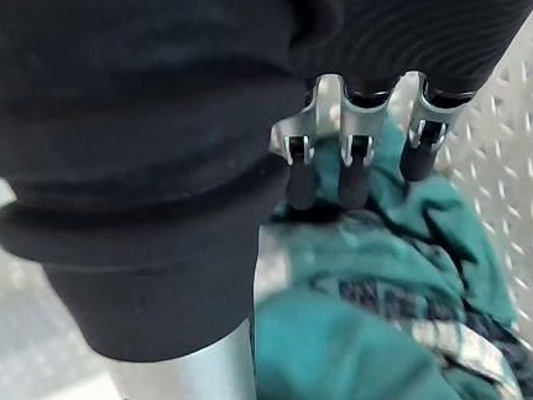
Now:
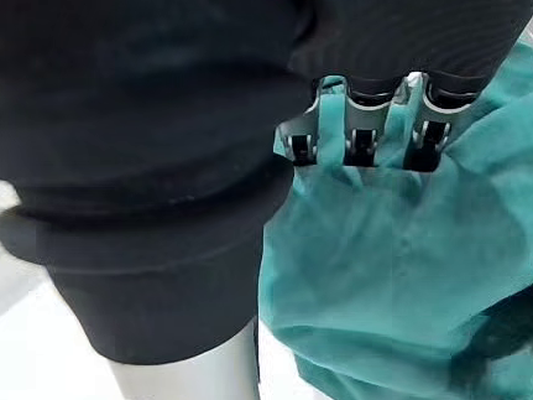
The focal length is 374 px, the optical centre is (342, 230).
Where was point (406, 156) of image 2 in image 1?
on the gripper
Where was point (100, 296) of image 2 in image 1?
on the gripper
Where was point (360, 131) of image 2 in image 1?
on the gripper
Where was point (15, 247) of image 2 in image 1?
on the gripper
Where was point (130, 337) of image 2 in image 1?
on the gripper
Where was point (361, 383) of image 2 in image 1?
out of view
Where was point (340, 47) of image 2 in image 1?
on the gripper
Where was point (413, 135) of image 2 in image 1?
on the gripper
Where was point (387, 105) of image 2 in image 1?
on the gripper
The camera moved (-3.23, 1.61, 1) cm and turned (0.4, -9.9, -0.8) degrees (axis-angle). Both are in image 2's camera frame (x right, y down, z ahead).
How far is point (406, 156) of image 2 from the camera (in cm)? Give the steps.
Match in image 1: it moves with the camera, so can't triangulate
Estimated depth ~ 15.3 cm
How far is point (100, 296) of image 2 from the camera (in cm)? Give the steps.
Match in image 1: it moves with the camera, so can't triangulate
Estimated depth ~ 5.7 cm
